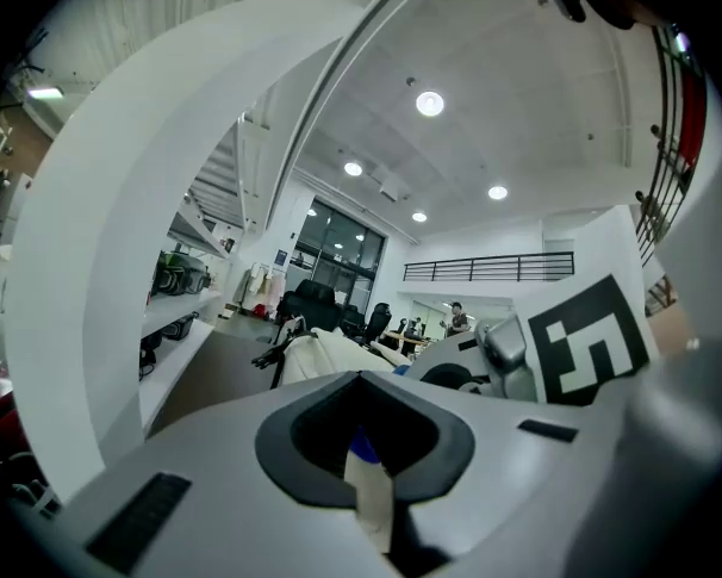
The surface at (290, 281) from the railed mezzanine at pixel (486, 266), distance?
(A) 3.59 meters
(B) 6.32 meters
(C) 11.13 meters
(D) 19.60 meters
(B)
Could you tell me how far apart the surface at (505, 168) and the surface at (470, 180) really are?
(A) 2.11 meters
(B) 0.62 meters
(C) 3.90 meters
(D) 1.15 meters
(D)
how far the surface at (490, 247) from the surface at (359, 232)
(A) 3.04 meters
(B) 4.76 meters
(B)
In terms of distance to the camera, which is greater: the surface at (505, 168) or the surface at (359, 232)?
(A) the surface at (359, 232)
(B) the surface at (505, 168)
(A)
Who's farther from the camera here, the surface at (313, 304) or the surface at (490, 247)?
(A) the surface at (490, 247)
(B) the surface at (313, 304)
(A)
Taking depth into account, what's the distance between the surface at (313, 304) and the surface at (487, 142)?
(A) 3.01 meters
(B) 5.62 meters
(B)
Answer this for the image: the railed mezzanine at pixel (486, 266) closer to the camera than the surface at (487, 142)?
(A) Yes
(B) No
(B)
Where along the depth axis is the surface at (290, 281), counting from the camera?
(A) 11.31 meters
(B) 1.35 meters
(C) 5.57 meters
(D) 2.74 meters
(C)
